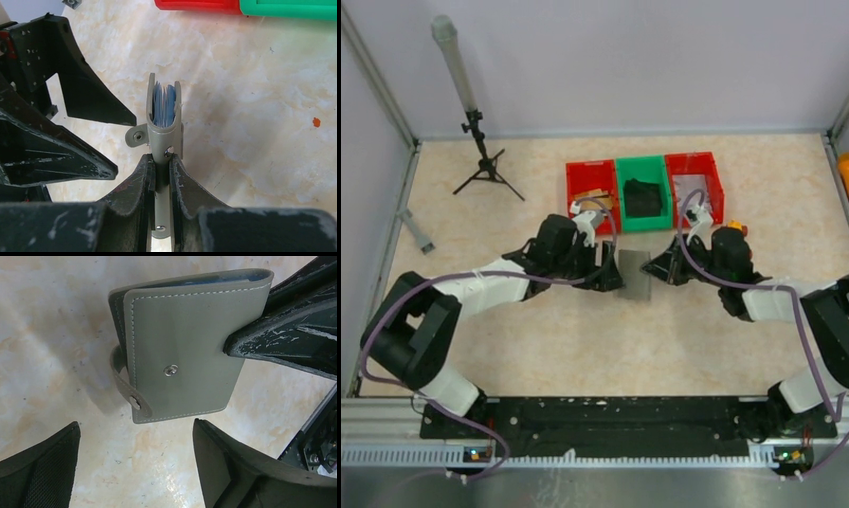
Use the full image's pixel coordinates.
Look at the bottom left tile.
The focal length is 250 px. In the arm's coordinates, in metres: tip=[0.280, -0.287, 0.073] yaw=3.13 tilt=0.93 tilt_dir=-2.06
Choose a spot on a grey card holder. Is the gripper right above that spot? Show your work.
Grey card holder: pixel (182, 354)
Where the gripper would land: (101, 413)
Error right in the picture ~ 0.015 m
Error up in the picture ~ 0.042 m
Picture right, in the arm's axes = (cos(yaw), sin(yaw)) = (cos(3.13), sin(3.13)) = (-1.000, 0.012)
Picture up, in the arm's axes = (-sin(yaw), cos(yaw)) = (-0.012, -1.000)
Move = error right * picture right + error up * picture up = 0.015 * (-1.000, 0.012) + 0.042 * (-0.012, -1.000) = (-0.016, -0.042) m
Goal = tip + move = (0.280, -0.287) + (-0.016, -0.042) = (0.264, -0.329) m
Distance to move = sqrt((-0.016)**2 + (-0.042)**2) = 0.045 m
Lined up (within 0.02 m)? 0.045 >= 0.02, so no
